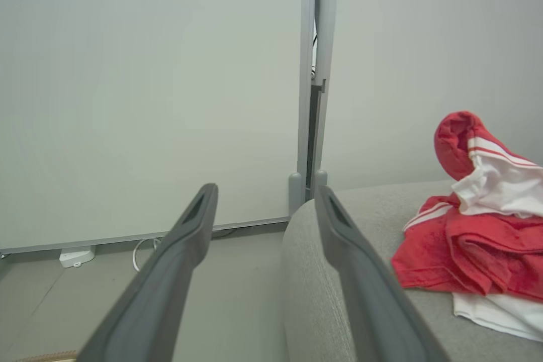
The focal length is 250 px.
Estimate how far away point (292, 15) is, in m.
0.529
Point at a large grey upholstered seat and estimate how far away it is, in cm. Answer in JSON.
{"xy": [382, 206], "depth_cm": 38.6}
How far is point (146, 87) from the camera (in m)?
0.556
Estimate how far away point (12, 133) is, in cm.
55.6
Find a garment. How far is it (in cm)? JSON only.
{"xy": [498, 239], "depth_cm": 22.7}
